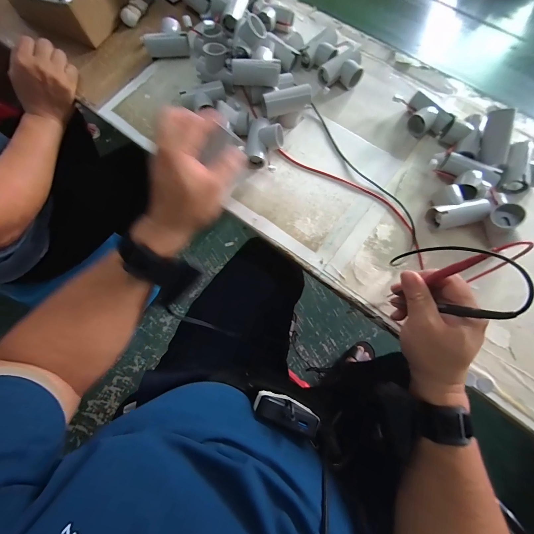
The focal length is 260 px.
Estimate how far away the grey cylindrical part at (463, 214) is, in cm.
37.6
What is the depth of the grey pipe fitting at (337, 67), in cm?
46.6
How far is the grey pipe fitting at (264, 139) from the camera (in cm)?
42.0
